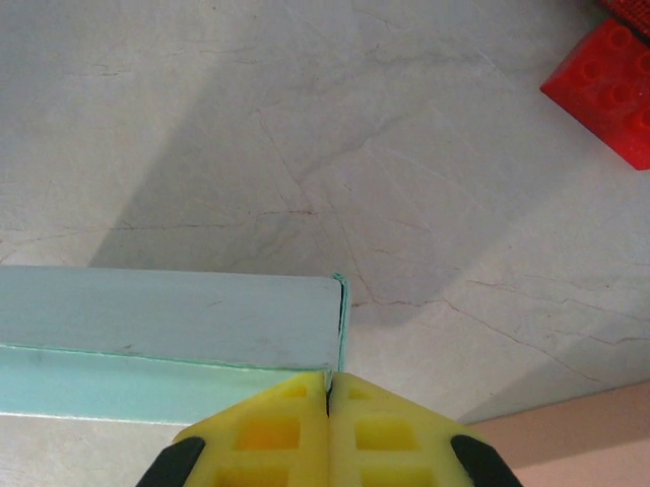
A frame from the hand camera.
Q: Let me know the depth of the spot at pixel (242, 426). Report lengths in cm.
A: about 6.9 centimetres
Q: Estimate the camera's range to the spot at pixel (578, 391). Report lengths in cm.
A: about 20.6 centimetres
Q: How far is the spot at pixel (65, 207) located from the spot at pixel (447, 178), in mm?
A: about 203 millimetres
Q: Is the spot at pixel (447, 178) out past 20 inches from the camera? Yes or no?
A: no
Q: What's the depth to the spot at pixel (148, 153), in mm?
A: about 209 millimetres
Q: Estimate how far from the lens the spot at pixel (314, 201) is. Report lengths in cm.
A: about 20.5 centimetres
